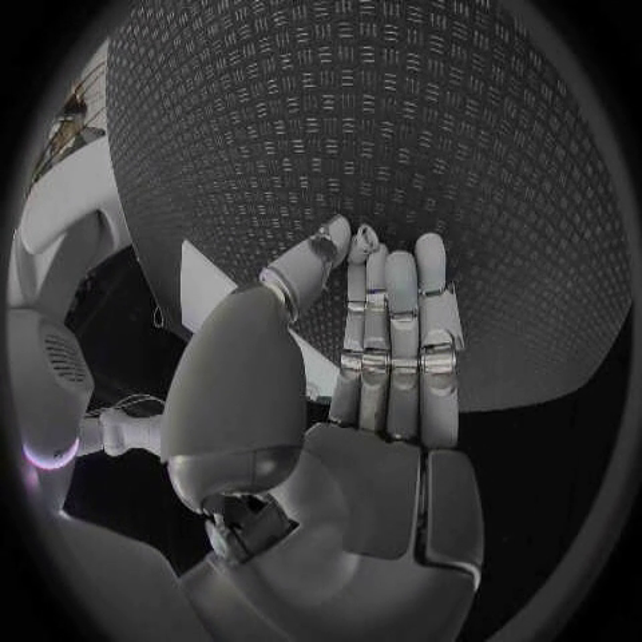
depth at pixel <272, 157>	8cm
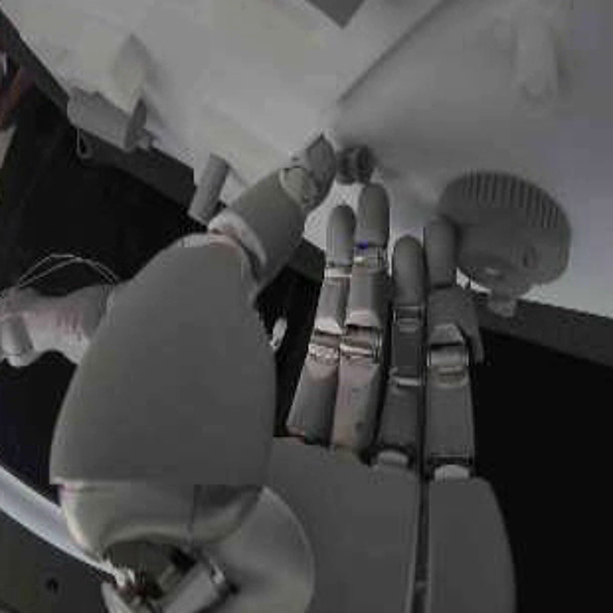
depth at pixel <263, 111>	12cm
